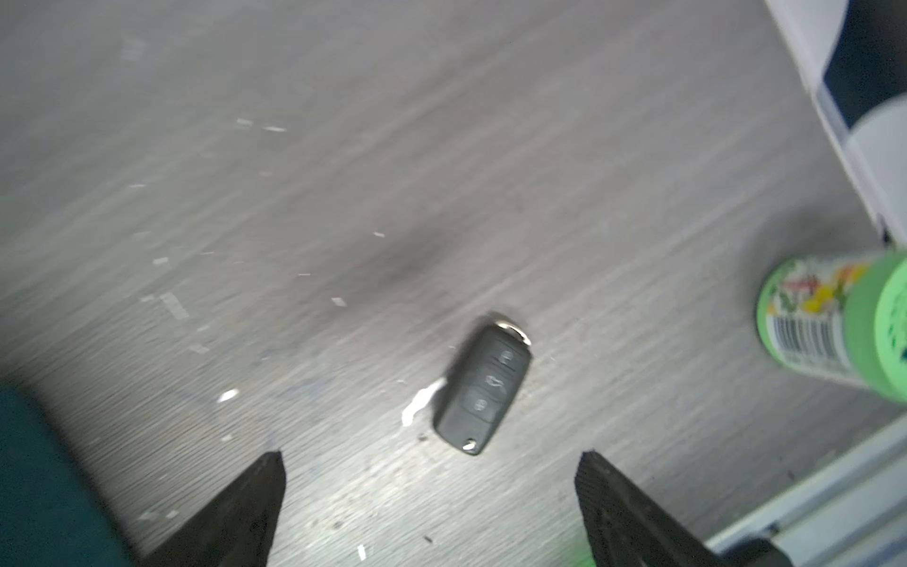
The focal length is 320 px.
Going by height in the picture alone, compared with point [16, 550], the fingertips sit higher.
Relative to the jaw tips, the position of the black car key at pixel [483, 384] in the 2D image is higher.
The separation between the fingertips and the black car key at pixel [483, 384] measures 7.4 centimeters.
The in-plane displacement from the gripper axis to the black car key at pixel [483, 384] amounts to 2.1 centimeters right and 3.0 centimeters down.
